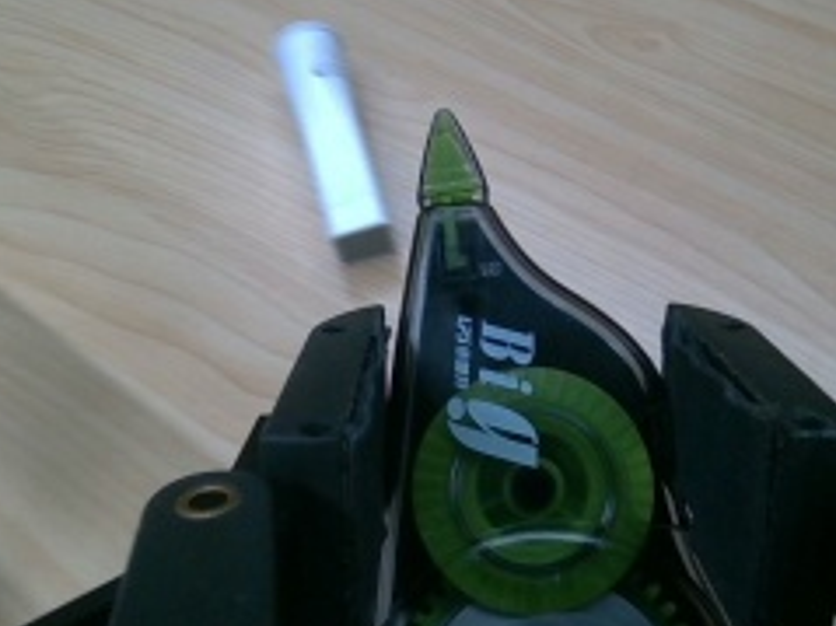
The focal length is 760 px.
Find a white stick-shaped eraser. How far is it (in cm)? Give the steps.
Location: (334, 155)
Edges: (306, 148), (363, 131)
Size in pixels = sqrt((363 - 306)**2 + (148 - 131)**2) = 59 px
True size ~ 1.9 cm
Depth = focal length * true size / size in pixels = 760 * 1.9 / 59 = 24.5 cm
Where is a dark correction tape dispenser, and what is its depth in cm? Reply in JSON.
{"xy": [515, 470], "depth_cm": 8.8}
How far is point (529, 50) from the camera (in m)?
0.29
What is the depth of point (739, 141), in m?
0.26
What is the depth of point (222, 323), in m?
0.24
